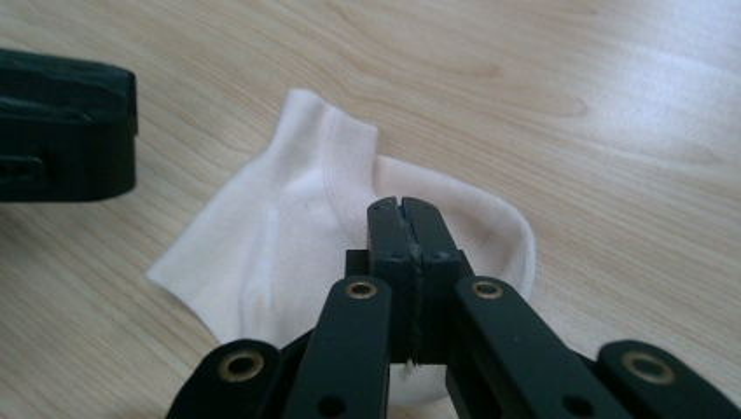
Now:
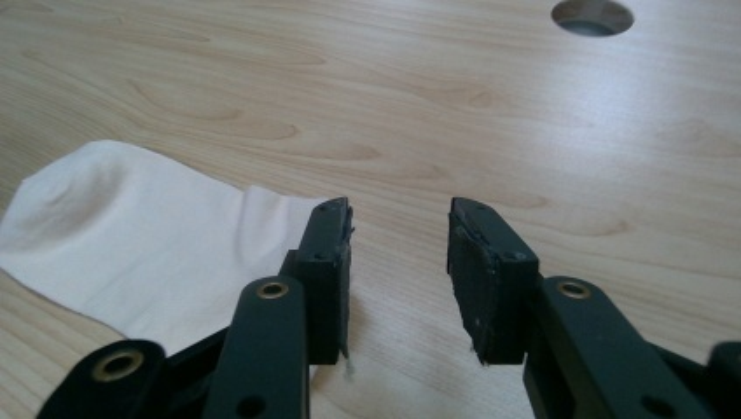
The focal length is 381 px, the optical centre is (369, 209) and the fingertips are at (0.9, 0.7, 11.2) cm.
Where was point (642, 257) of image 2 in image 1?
out of view
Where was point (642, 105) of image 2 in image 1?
out of view
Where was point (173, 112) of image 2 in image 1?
[403, 56]
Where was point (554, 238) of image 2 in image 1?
out of view
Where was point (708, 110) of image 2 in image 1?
out of view
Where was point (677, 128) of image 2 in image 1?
out of view
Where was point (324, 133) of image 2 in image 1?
[628, 117]
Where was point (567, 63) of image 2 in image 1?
out of view
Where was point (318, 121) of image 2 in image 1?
[615, 98]
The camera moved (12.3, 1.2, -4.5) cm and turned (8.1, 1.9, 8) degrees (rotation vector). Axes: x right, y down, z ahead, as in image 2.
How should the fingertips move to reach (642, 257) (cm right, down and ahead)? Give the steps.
In image 1: out of view, so can't triangulate
Depth: about 15.2 cm
Right of the camera = (x - centre x) * depth / focal length = (642 - 369) * 15.2 / 381 = 10.9 cm
Down from the camera = (y - centre y) * depth / focal length = (257 - 209) * 15.2 / 381 = 1.9 cm
Offset = (right, down, depth) - fingertips = (10.9, 1.9, 15.2) - (0.9, 0.7, 11.2) = (10.0, 1.2, 4.0) cm
Between the fingers? no
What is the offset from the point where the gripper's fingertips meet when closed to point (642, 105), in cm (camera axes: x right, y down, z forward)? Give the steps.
In image 1: out of view, so can't triangulate
Depth: about 19.9 cm
Right of the camera: about 14.4 cm
Down from the camera: about -5.5 cm
Offset = (right, down, depth) - fingertips = (14.4, -5.5, 19.9) - (0.9, 0.7, 11.2) = (13.5, -6.2, 8.7) cm
Between the fingers? no
